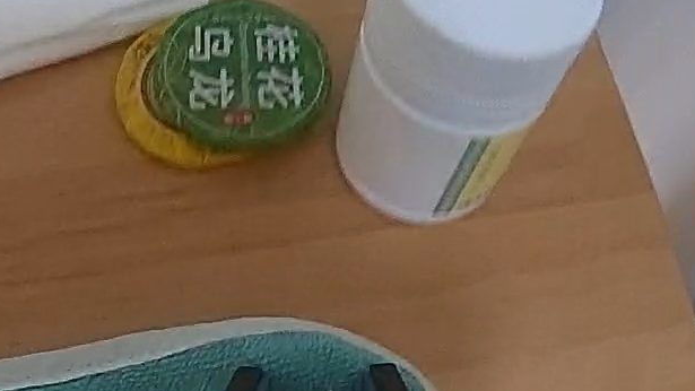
Q1. Versus the white pill bottle, is the green round tin seen at [235, 86] further right or further left in the image?
A1. left

Q2. So the gripper opens to 22 mm. Is the green round tin seen at [235, 86] narrow enough for it? Reply YES or NO.
A2. NO

